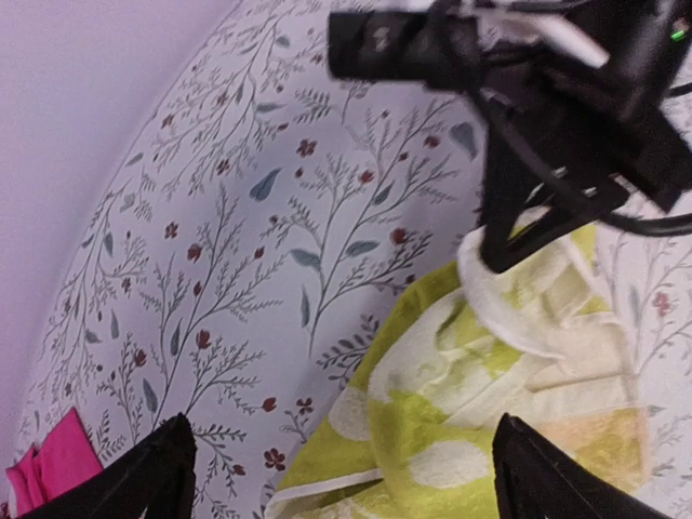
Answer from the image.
Prompt: So which is further, pixel (172,27) or pixel (268,354)?
Response: Pixel (172,27)

Prompt: From the camera's point of view, is pixel (185,404) more than 13 inches away?
Response: No

Prompt: Of pixel (297,172) and pixel (633,369), which one is farther from the camera?
Response: Pixel (297,172)

Prompt: Camera distance of pixel (62,255)?
Response: 13.9 inches

